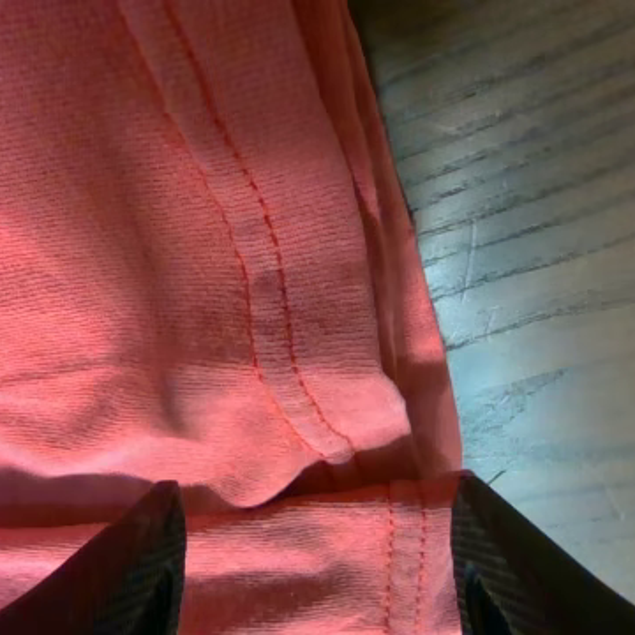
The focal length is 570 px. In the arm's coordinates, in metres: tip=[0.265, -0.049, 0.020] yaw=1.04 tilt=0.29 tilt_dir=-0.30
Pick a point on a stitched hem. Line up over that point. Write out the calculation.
Stitched hem: pixel (268, 318)
Spot straight below the gripper: (306, 430)
Gap right in the image ≈ -0.005 m
Gap up in the image ≈ 0.027 m
Image right, in the arm's axes = (cos(yaw), sin(yaw)) = (cos(1.04), sin(1.04)) = (0.506, 0.862)
Image up, in the arm's axes = (-sin(yaw), cos(yaw)) = (-0.862, 0.506)
Move = gap right × image right + gap up × image up = -0.005 × (0.506, 0.862) + 0.027 × (-0.862, 0.506) = (-0.026, 0.009) m
Target = tip + move = (0.265, -0.049) + (-0.026, 0.009) = (0.239, -0.040) m
Distance to move = √((-0.026)² + 0.009²) = 0.028 m
Lined up already (within 0.02 m)? 0.028 ≥ 0.02, so no
